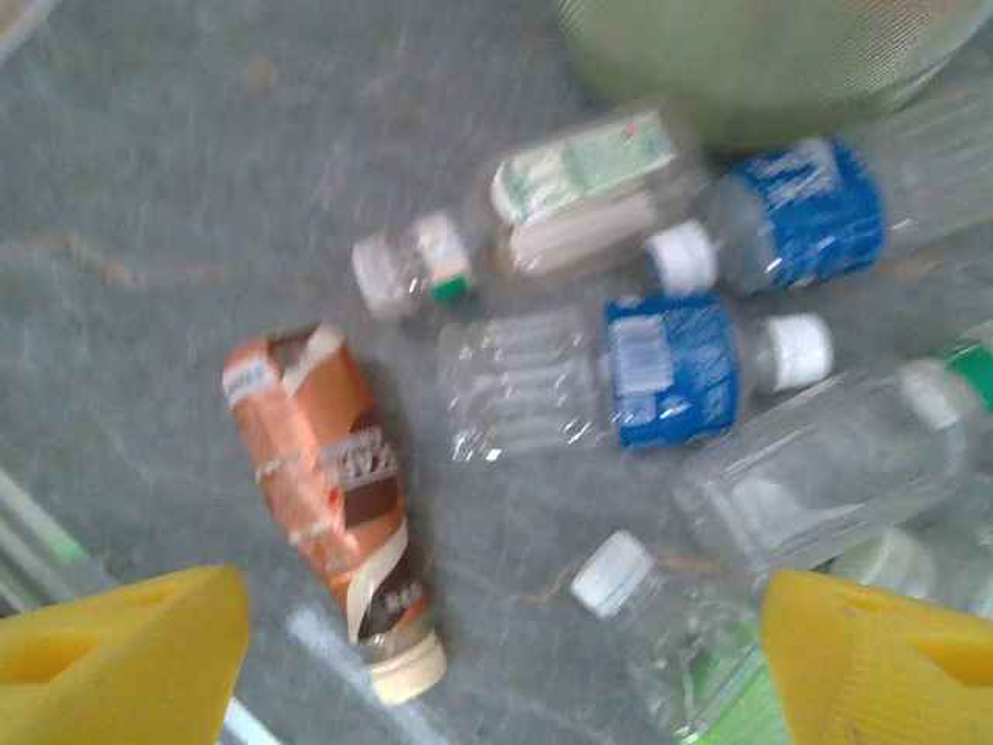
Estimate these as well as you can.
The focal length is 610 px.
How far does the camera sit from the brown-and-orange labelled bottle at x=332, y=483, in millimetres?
249 mm.
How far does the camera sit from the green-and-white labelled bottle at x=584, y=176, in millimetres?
261 mm.
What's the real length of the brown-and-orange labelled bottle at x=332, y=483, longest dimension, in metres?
0.162 m.
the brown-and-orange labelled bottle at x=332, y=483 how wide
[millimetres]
52 mm.
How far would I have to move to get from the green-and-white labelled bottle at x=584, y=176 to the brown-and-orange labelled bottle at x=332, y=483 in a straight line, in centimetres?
16.8 cm.
